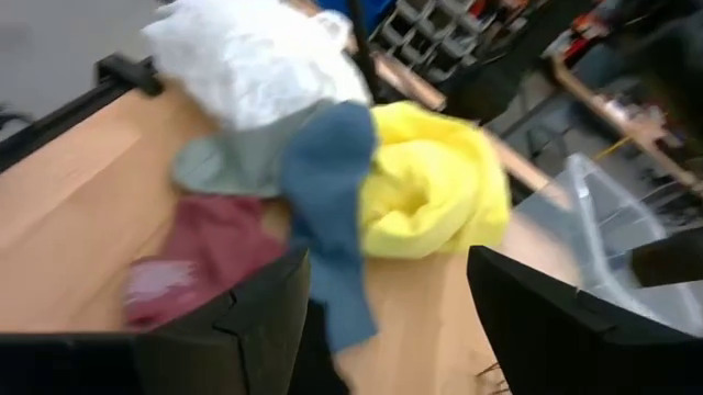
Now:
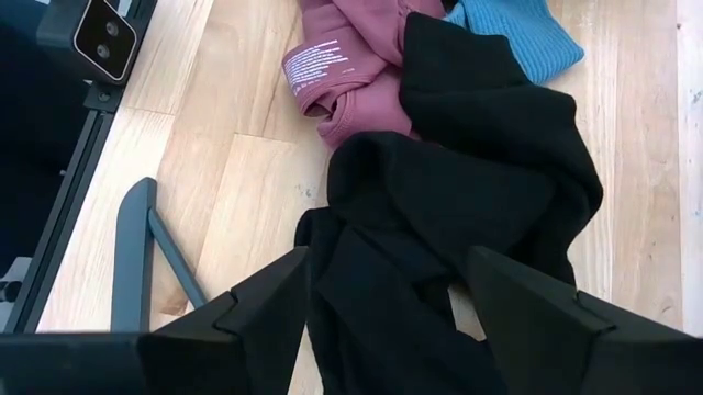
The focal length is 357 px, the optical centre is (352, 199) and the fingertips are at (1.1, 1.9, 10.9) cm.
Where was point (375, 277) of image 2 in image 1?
out of view
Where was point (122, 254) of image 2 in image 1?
out of view
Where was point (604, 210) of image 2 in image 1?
out of view
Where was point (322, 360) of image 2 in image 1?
out of view
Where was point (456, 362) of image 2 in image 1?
out of view
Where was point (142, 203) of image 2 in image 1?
out of view
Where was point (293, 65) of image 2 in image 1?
[140, 272]
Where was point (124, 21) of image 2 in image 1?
out of view
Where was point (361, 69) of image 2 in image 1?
[201, 298]
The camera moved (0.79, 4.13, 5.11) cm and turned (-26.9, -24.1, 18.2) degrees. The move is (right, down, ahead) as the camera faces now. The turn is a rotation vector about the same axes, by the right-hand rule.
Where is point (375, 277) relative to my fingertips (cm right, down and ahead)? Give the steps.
Same point in image 1: out of view, so can't triangulate
Depth ≈ 18.3 cm
Right of the camera = (x − centre x) × depth / focal length = (375 − 352) × 18.3 / 357 = 1.2 cm
Down from the camera = (y − centre y) × depth / focal length = (277 − 199) × 18.3 / 357 = 4.0 cm
From the fingertips = (right, down, depth) − fingertips = (1.2, 4.0, 18.3) − (1.1, 1.9, 10.9) = (0.1, 2.1, 7.4) cm
Between the fingers? no
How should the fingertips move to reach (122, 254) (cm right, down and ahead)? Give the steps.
Same point in image 1: out of view, so can't triangulate
Depth ≈ 23.1 cm
Right of the camera ≈ -15.1 cm
Down from the camera ≈ 3.6 cm
From the fingertips = (right, down, depth) − fingertips = (-15.1, 3.6, 23.1) − (1.1, 1.9, 10.9) = (-16.2, 1.7, 12.2) cm
Between the fingers? no
